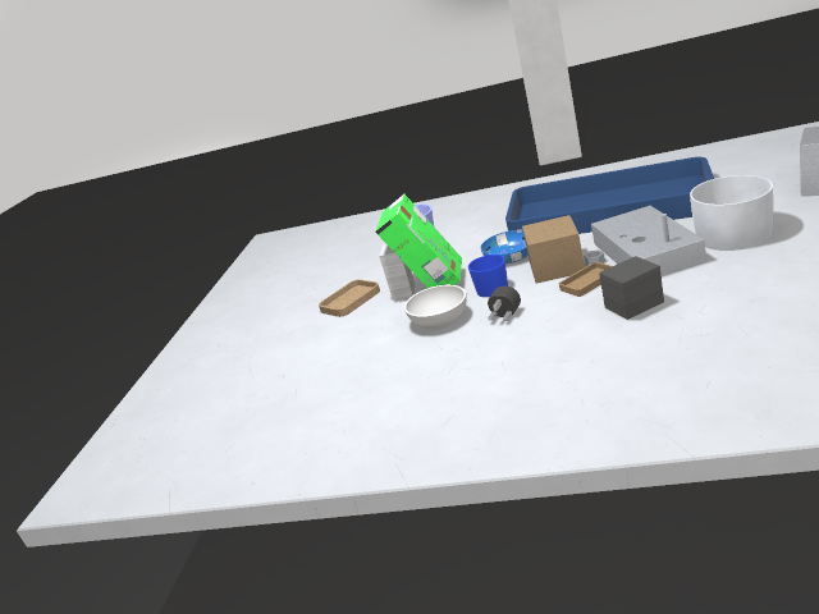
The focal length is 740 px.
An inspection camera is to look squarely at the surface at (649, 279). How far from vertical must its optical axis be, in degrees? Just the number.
89

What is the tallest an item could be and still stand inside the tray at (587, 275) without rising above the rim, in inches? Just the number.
0.3

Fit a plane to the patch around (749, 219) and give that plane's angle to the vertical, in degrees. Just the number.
2

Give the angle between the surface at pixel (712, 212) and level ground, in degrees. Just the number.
89

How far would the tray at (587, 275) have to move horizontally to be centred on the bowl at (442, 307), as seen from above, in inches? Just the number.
8.4

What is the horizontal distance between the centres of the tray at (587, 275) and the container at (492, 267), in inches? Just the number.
5.5

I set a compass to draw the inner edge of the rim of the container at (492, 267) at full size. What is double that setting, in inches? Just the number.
2.0

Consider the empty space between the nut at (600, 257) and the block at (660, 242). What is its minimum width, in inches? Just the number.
0.4

